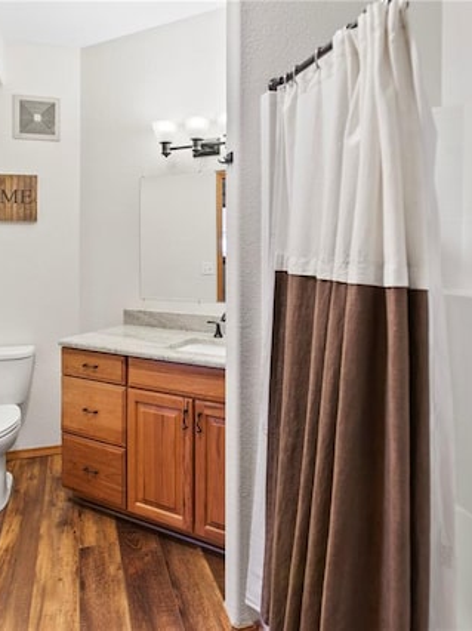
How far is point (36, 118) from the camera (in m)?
3.271
